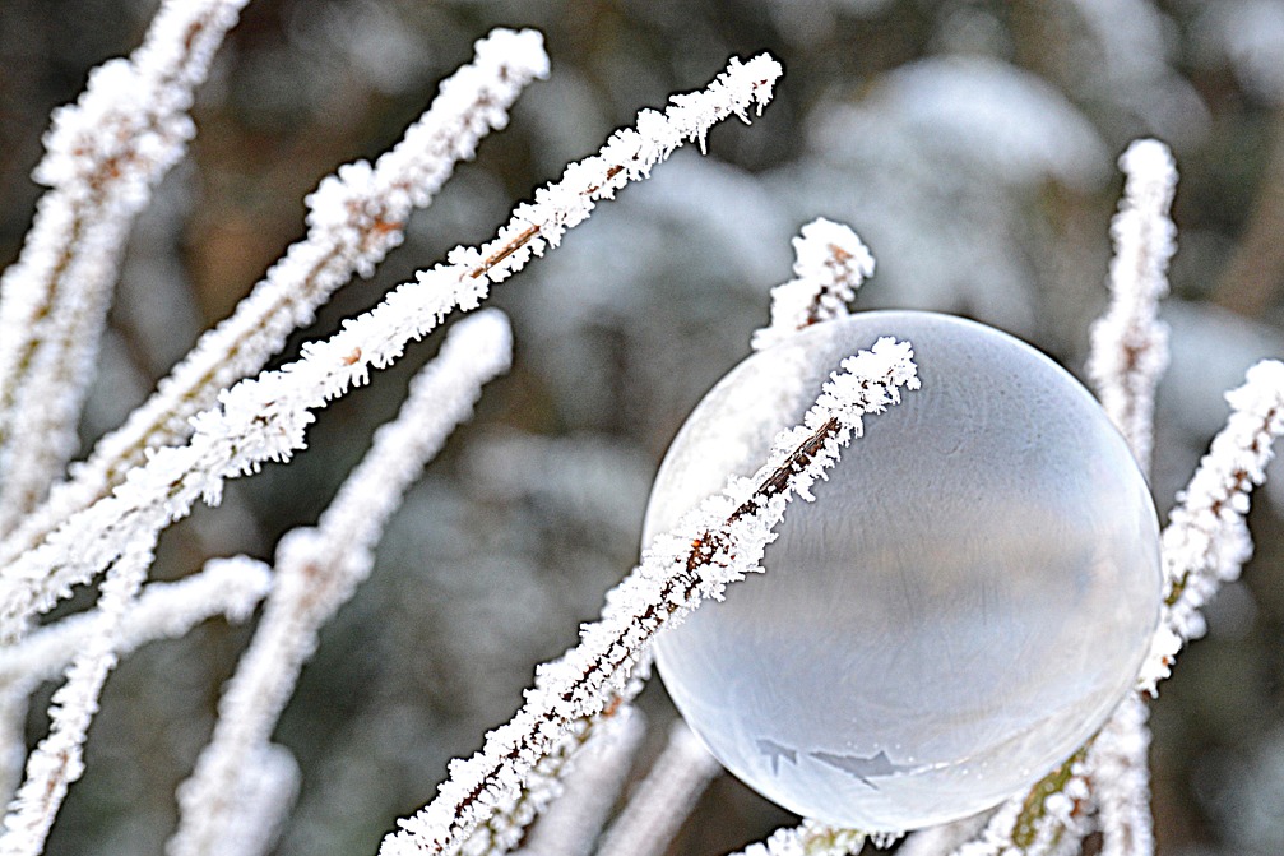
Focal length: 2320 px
<question>will need to grip the translucent sphere, how wide is it
Answer in mm. Leave out the unit.</question>
<answer>43</answer>
